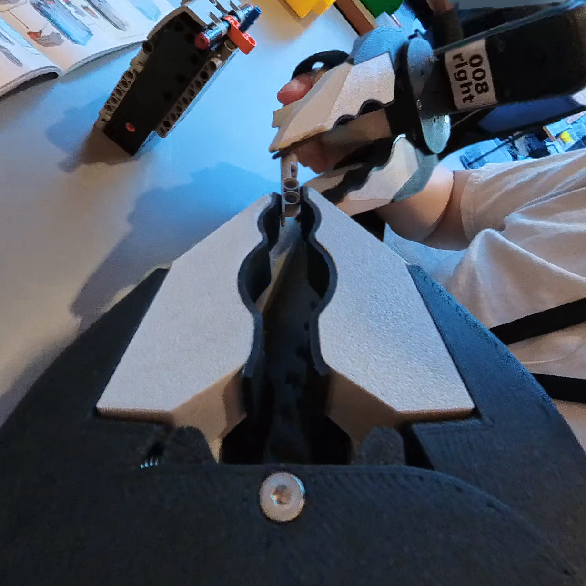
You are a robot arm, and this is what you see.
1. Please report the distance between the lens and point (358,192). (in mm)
About 178 mm
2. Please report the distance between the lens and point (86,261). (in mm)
About 217 mm
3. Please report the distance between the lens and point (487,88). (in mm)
About 216 mm
